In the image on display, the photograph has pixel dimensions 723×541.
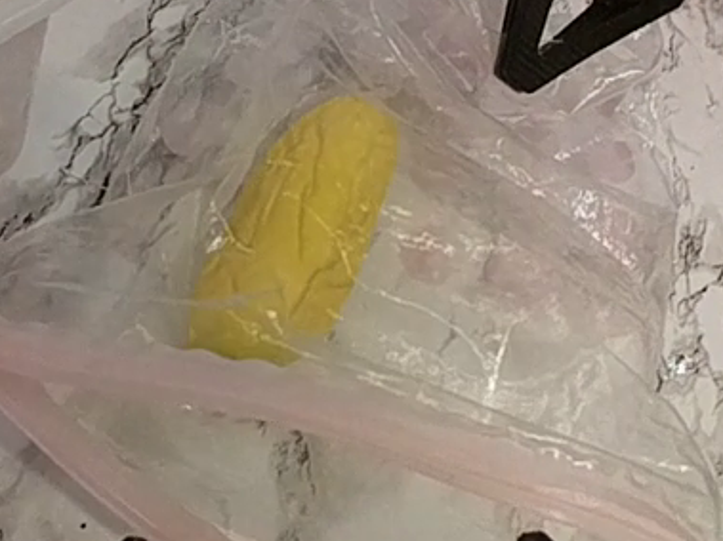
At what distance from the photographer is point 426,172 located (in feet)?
0.917

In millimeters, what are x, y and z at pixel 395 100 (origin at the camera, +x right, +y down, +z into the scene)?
(17, -80, 297)

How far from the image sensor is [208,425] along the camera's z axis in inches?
8.15

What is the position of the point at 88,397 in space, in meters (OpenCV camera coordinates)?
(-0.091, 0.043, 0.200)

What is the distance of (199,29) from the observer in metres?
0.291

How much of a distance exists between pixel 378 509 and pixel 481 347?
75 mm

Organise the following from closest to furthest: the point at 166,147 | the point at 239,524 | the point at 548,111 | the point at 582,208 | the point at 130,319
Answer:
the point at 239,524 → the point at 130,319 → the point at 166,147 → the point at 582,208 → the point at 548,111

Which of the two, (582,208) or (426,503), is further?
(582,208)

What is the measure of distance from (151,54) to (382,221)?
13.3 centimetres

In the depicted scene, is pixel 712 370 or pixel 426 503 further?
pixel 712 370

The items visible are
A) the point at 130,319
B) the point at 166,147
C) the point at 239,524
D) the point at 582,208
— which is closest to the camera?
the point at 239,524

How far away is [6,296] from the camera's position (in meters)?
0.208

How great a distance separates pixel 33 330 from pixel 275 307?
0.289 feet

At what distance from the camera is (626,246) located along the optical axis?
0.951ft

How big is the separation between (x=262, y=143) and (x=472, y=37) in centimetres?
14.4

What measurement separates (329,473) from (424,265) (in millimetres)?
92

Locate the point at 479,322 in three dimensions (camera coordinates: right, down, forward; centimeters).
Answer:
(4.7, 2.1, 25.1)

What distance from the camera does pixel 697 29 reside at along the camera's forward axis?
418 millimetres

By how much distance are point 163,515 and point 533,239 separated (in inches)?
7.41

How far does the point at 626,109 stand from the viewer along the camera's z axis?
0.341 m

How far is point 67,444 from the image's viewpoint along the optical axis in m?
0.191

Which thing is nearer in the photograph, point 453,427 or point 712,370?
point 453,427

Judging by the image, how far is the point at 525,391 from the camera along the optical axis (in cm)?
24.2
